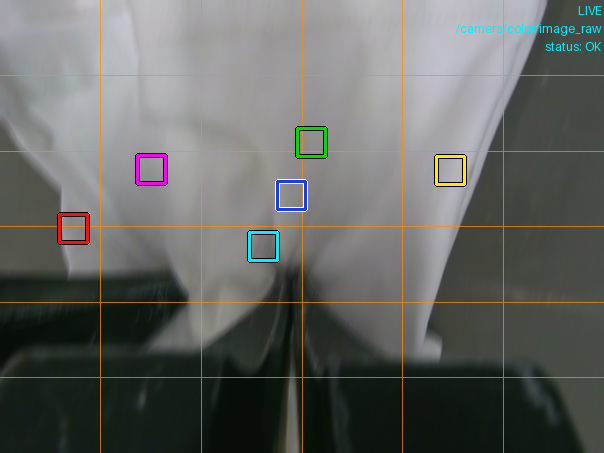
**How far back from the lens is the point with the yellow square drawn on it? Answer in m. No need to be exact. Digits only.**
0.12

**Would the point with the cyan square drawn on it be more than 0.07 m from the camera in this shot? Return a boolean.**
true

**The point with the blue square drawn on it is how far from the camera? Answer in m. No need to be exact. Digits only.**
0.14

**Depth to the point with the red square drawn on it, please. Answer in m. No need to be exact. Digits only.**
0.17

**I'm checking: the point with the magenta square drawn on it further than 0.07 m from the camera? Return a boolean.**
true

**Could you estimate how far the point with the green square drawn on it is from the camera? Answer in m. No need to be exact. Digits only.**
0.13

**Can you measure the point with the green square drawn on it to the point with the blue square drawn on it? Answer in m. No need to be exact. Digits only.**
0.02

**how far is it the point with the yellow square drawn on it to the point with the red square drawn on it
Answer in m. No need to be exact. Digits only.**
0.17

